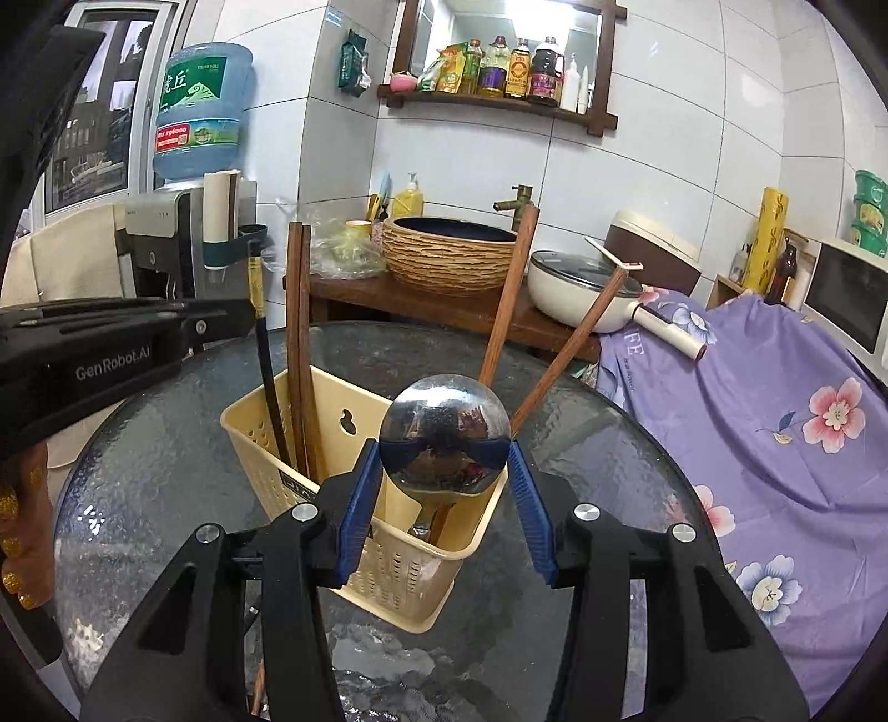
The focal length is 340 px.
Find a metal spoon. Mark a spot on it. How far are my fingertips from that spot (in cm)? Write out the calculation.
Where the fingertips would meet: at (446, 452), depth ≈ 12.9 cm
Metal spoon: at (445, 435), depth ≈ 11.5 cm
Forward = object depth - fingertip depth = 11.5 - 12.9 = -1.4 cm
Right of the fingertips ≈ 0.0 cm
Down from the fingertips ≈ -1.0 cm
Total distance = √(forward² + right² + down²) = √((-1.4)² + 0.0² + (-1.0)²) = 1.7 cm
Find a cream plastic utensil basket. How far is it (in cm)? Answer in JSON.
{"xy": [402, 582], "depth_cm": 14.8}
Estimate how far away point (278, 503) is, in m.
0.167
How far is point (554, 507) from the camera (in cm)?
8.1
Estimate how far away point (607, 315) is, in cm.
66.8
